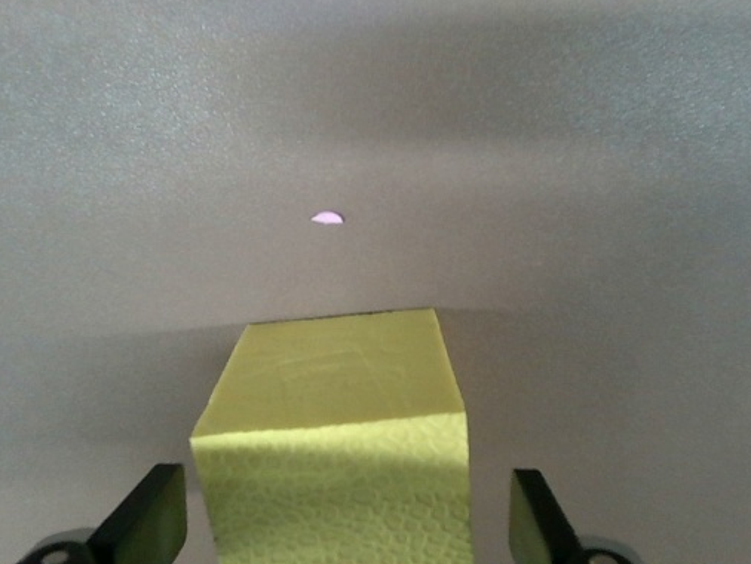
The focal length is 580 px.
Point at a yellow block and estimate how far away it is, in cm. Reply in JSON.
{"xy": [339, 503], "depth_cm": 12.9}
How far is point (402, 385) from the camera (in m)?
0.14
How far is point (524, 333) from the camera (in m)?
0.19
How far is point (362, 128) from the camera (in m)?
0.17
